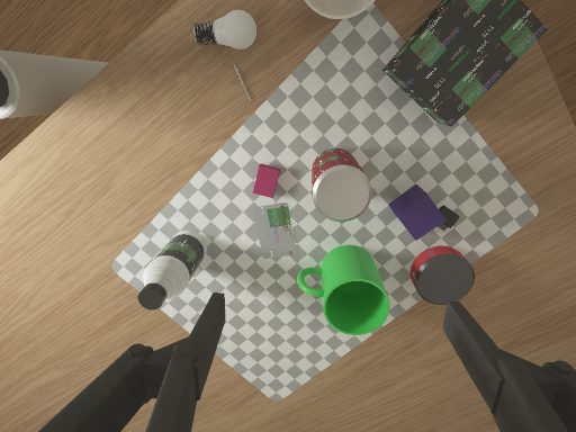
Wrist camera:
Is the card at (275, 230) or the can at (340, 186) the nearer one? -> The can
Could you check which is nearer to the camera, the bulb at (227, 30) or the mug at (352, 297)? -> The bulb
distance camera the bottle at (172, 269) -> 45.7 centimetres
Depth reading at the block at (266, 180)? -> 50.7 centimetres
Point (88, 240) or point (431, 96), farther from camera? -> Point (88, 240)
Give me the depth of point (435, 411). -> 65.3 centimetres
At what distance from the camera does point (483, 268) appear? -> 55.3 centimetres
